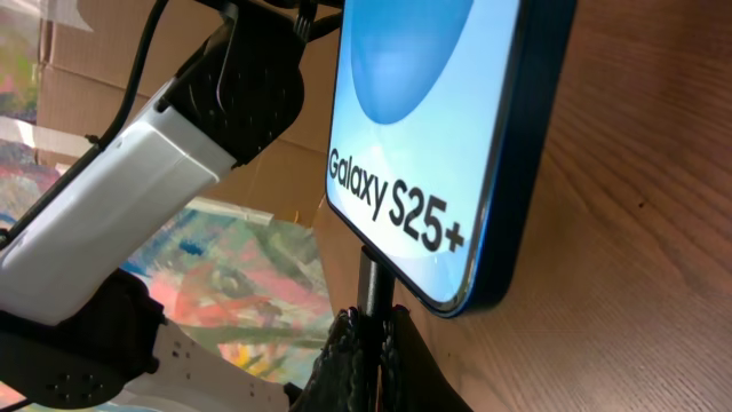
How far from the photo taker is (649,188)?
0.287m

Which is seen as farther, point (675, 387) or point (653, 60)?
point (653, 60)

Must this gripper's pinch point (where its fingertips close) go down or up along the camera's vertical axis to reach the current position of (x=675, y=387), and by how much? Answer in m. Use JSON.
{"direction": "down", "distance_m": 0.086}

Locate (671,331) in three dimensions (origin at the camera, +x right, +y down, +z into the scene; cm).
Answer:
(21.3, 8.7, 25.2)

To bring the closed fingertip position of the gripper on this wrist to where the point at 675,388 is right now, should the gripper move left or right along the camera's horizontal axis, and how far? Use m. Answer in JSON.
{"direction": "right", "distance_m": 0.207}

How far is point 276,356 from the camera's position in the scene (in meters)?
1.311

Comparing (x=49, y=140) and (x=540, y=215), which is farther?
(x=49, y=140)

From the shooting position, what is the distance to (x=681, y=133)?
0.907ft

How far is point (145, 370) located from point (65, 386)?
0.199ft

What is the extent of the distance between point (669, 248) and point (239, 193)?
862 millimetres

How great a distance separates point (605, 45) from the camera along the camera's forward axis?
351mm

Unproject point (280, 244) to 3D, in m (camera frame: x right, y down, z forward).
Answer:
(-0.235, 0.115, 1.065)

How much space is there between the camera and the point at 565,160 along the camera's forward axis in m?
0.359

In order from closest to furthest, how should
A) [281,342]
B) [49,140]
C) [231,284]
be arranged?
[49,140]
[231,284]
[281,342]

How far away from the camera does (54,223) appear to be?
214 millimetres

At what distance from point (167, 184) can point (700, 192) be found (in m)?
0.353

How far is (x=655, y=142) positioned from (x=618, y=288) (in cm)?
11.9

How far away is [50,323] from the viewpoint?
0.822ft

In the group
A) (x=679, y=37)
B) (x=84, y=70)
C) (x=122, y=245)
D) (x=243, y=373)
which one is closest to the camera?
(x=122, y=245)

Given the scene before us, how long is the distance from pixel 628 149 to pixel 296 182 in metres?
0.758

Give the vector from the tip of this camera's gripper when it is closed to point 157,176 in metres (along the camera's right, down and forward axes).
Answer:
(-0.118, -0.051, 0.118)

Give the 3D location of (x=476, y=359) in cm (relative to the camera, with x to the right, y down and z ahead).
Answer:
(12.2, 16.6, 39.5)

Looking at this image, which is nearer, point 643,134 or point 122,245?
point 122,245

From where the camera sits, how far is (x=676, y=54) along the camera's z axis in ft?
0.962

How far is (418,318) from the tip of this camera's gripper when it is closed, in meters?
0.430

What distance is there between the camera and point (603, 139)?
1.083 ft

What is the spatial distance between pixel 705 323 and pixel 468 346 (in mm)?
217
